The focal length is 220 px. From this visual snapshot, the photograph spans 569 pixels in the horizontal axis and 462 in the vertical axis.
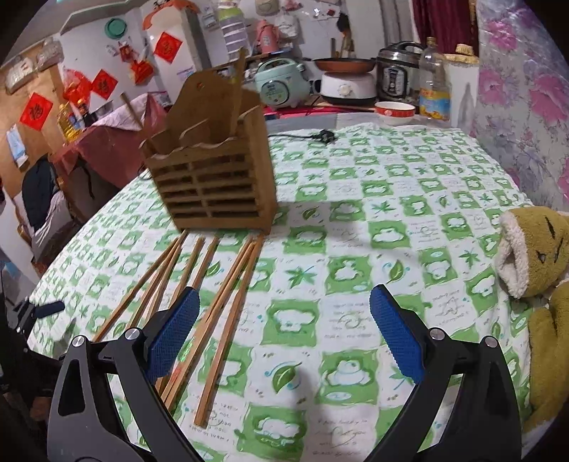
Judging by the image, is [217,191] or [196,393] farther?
[217,191]

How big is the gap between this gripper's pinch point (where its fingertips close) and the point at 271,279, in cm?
7.8

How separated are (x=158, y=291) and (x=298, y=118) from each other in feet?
2.227

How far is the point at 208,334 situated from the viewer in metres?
0.168

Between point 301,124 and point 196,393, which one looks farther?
point 301,124

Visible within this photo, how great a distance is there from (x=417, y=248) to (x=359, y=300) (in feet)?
0.288

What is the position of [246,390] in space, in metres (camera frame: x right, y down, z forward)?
(-0.028, 0.121, 0.127)

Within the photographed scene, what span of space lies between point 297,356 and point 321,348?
0.75 inches

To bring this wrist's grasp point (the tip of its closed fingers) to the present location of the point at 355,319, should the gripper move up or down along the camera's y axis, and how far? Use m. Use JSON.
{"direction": "down", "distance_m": 0.037}

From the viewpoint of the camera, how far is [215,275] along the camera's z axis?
8.62 inches

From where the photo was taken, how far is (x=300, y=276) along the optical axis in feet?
0.659

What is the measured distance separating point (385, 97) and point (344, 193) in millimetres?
654

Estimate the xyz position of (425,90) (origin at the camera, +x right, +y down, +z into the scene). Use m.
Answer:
(0.417, -0.407, 0.453)

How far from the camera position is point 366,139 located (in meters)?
0.429

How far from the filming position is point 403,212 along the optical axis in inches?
9.41

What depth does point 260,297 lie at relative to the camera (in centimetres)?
19.1

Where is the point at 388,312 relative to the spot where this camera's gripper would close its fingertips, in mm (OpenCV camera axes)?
(47, 3, -42)

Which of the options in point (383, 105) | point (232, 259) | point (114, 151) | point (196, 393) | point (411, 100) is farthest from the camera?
point (114, 151)

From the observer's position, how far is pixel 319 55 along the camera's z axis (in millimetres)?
1740

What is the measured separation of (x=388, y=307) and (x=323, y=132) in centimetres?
43.2

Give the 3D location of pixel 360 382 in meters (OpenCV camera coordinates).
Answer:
(0.053, 0.109, 0.119)

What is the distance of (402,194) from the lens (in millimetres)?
264

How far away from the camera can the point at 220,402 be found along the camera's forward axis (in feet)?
0.393

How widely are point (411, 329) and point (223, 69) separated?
2.552 metres

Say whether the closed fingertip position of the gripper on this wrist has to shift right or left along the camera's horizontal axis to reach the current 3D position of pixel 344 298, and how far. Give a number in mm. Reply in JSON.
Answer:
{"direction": "right", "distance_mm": 49}

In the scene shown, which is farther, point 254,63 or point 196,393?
point 254,63

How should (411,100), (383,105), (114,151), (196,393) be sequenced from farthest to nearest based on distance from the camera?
(114,151)
(411,100)
(383,105)
(196,393)
